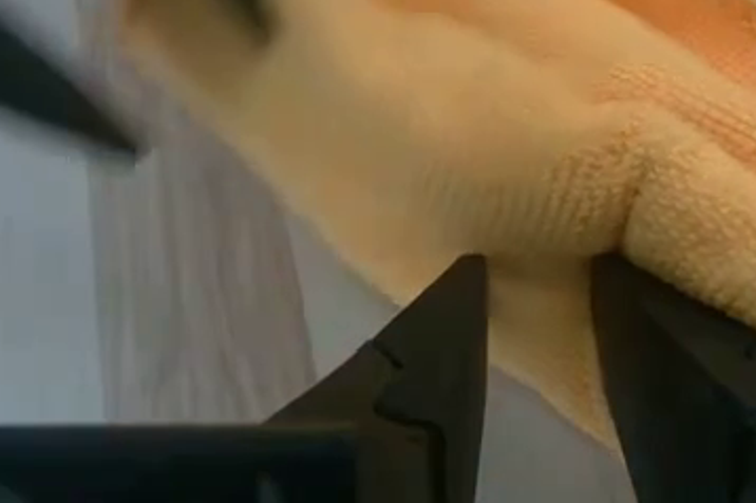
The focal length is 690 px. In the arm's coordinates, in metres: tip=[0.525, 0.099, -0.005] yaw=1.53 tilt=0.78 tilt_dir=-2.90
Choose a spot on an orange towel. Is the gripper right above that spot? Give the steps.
Orange towel: pixel (645, 199)
Where the gripper would land: (542, 276)
Error right in the picture ≈ 0.017 m
Error up in the picture ≈ 0.004 m
Picture right, in the arm's axes = (cos(yaw), sin(yaw)) = (cos(1.53), sin(1.53)) = (0.041, 0.999)
Picture up, in the arm's axes = (-sin(yaw), cos(yaw)) = (-0.999, 0.041)
Move = error right × picture right + error up × picture up = 0.017 × (0.041, 0.999) + 0.004 × (-0.999, 0.041) = (-0.003, 0.017) m
New position = tip + move = (0.525, 0.099) + (-0.003, 0.017) = (0.522, 0.116) m
Length of the move = √((-0.003)² + 0.017²) = 0.017 m
Lined up (within 0.02 m)? 0.017 < 0.02, so yes
